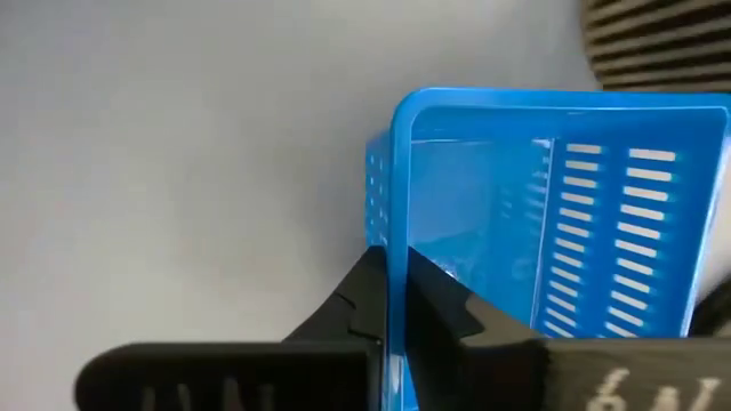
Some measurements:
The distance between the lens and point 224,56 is 147 mm.
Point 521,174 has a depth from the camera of 169 mm.
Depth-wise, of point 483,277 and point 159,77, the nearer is point 159,77.
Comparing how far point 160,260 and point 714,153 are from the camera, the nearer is point 714,153.
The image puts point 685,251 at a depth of 128 mm.
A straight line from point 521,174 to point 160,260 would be 164 mm long.
